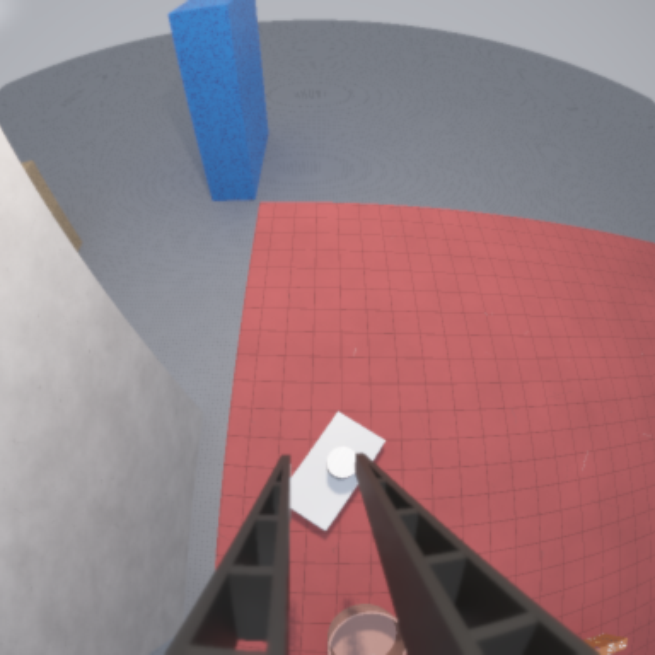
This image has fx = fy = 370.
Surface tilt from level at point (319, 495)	0 degrees
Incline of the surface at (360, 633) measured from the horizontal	0 degrees
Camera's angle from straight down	30 degrees
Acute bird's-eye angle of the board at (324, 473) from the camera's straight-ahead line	29 degrees
